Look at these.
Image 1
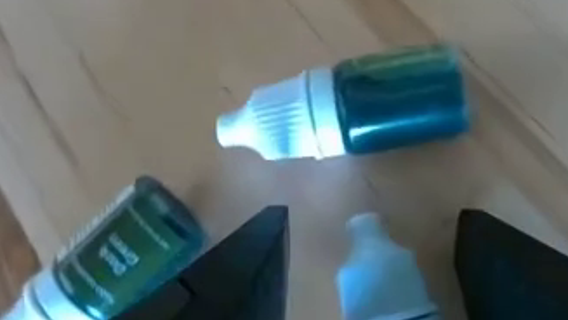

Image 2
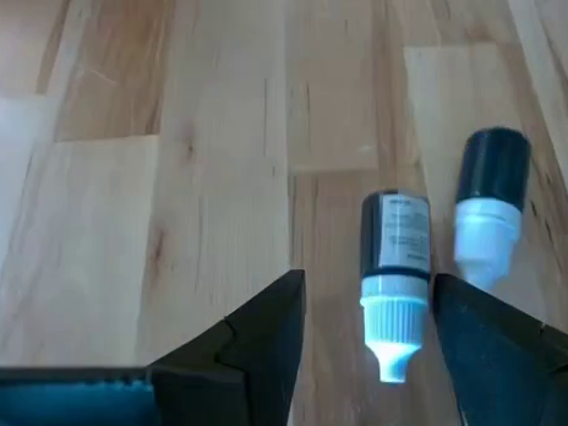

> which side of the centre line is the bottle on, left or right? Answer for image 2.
Right.
